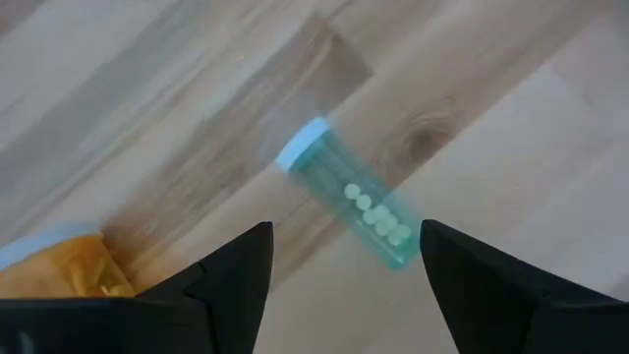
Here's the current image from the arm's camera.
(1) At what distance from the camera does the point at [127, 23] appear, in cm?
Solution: 15
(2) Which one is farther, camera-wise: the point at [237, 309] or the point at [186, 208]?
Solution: point at [186, 208]
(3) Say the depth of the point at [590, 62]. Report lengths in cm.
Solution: 14
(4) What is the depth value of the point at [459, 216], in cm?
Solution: 14
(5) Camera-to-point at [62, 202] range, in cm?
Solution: 15
